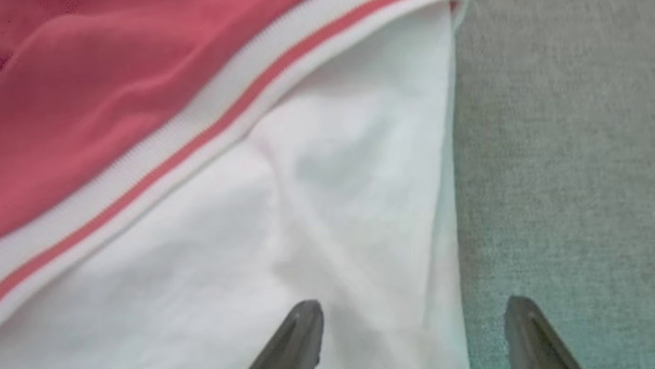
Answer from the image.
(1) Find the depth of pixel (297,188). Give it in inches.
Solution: Around 4.6 in.
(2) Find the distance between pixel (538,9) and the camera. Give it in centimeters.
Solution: Pixel (538,9) sits about 15.7 cm away.
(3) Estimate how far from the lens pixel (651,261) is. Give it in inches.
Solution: Approximately 4.3 in.
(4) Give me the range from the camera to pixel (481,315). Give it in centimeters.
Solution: Around 11.1 cm.
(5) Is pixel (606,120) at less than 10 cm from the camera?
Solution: Nope.
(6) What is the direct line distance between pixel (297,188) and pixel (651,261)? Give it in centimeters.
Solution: Looks like 9.7 cm.
